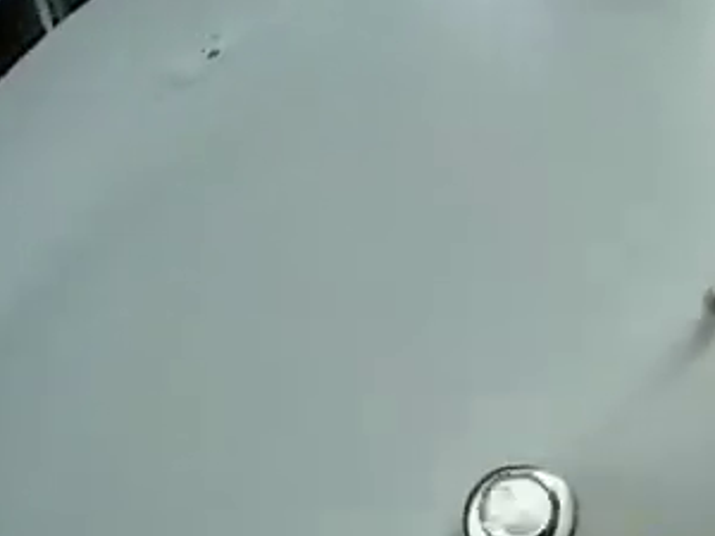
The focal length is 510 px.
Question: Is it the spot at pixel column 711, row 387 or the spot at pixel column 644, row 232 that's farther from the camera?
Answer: the spot at pixel column 644, row 232

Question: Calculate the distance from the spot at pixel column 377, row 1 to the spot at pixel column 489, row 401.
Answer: ~0.327 m

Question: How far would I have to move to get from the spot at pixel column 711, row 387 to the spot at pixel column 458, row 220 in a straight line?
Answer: ~0.133 m

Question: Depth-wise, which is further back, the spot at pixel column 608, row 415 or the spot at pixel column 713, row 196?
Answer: the spot at pixel column 713, row 196

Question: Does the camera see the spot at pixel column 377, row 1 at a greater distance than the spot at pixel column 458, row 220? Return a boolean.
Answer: true

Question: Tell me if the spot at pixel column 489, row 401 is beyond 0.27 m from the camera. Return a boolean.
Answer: false

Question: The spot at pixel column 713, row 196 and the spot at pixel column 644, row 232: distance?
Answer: ~0.046 m

